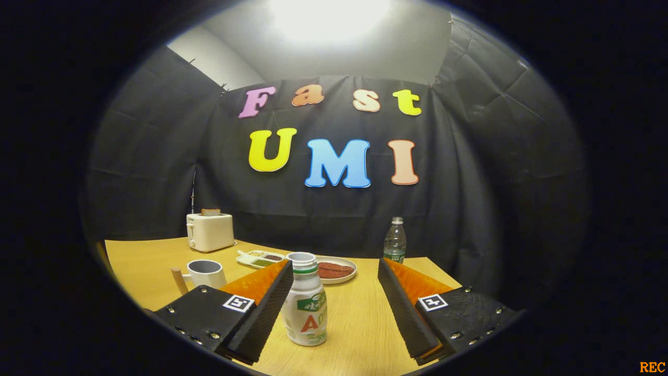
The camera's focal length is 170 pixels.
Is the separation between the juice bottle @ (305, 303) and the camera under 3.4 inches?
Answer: No
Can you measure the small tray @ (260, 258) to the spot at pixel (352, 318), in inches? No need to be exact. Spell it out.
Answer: Sixteen inches
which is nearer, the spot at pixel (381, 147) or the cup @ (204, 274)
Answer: The cup @ (204, 274)
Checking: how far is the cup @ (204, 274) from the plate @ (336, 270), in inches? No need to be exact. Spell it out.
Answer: Fifteen inches
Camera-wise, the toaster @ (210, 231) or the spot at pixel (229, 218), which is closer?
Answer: The toaster @ (210, 231)
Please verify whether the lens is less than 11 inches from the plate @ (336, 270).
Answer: No
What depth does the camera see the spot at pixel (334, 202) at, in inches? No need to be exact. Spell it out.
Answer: Thirty-three inches
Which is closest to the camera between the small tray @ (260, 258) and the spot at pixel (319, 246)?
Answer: The small tray @ (260, 258)
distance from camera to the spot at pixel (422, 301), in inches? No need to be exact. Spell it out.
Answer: Three inches
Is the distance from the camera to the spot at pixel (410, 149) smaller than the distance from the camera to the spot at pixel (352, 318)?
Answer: No
